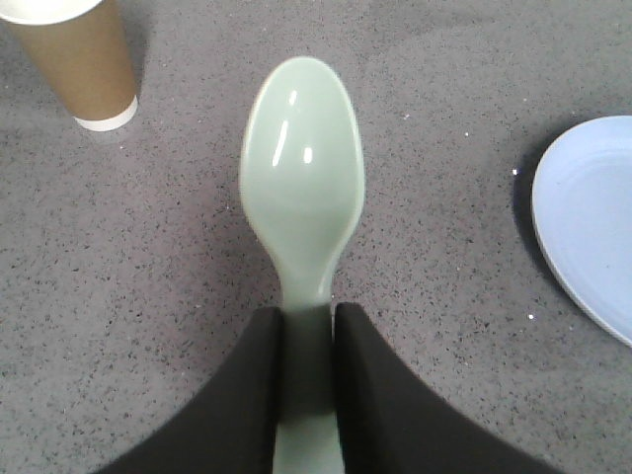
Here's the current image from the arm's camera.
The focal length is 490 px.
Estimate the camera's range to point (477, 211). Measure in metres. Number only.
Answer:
0.420
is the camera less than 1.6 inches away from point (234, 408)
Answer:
no
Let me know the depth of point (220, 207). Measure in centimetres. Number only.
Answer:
40.9
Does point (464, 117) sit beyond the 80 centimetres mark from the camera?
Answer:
no
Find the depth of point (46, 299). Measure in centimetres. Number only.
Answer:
36.2
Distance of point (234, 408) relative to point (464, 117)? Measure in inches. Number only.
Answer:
17.6
